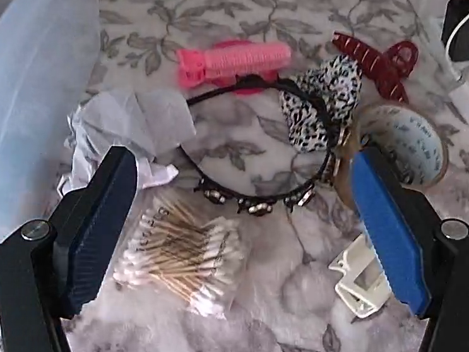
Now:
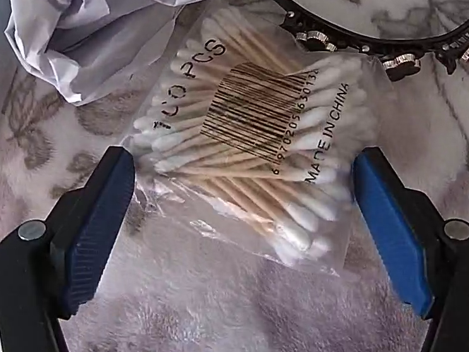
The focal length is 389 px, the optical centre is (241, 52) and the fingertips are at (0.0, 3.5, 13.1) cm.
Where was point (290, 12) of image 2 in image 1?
[202, 179]
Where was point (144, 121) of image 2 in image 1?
[130, 251]
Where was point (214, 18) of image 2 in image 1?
[160, 197]
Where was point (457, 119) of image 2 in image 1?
[298, 236]
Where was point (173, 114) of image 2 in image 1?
[144, 246]
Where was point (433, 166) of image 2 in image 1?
[280, 263]
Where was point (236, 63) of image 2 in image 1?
[174, 221]
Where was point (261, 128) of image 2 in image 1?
[187, 252]
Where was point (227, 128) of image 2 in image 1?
[170, 253]
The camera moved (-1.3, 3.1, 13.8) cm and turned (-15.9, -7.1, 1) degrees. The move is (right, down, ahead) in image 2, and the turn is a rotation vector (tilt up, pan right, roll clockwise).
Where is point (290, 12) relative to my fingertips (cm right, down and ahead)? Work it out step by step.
In image 1: (202, 179)
Lens distortion: too large to triangulate
Depth ≈ 15.8 cm
Right of the camera = (x − centre x) × depth ÷ focal length = (290 − 241) × 15.8 ÷ 389 = 2.0 cm
Down from the camera = (y − centre y) × depth ÷ focal length = (12 − 52) × 15.8 ÷ 389 = -1.6 cm
From the fingertips = (right, down, depth) − fingertips = (2.0, -1.6, 15.8) − (0.0, 3.5, 13.1) = (2.0, -5.1, 2.7) cm
Between the fingers? no
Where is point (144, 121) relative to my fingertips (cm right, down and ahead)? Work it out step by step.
In image 1: (130, 251)
Lens distortion: too large to triangulate
Depth ≈ 11.7 cm
Right of the camera = (x − centre x) × depth ÷ focal length = (144 − 241) × 11.7 ÷ 389 = -2.9 cm
Down from the camera = (y − centre y) × depth ÷ focal length = (121 − 52) × 11.7 ÷ 389 = 2.1 cm
From the fingertips = (right, down, depth) − fingertips = (-2.9, 2.1, 11.7) − (0.0, 3.5, 13.1) = (-2.9, -1.4, -1.4) cm
Between the fingers? maybe
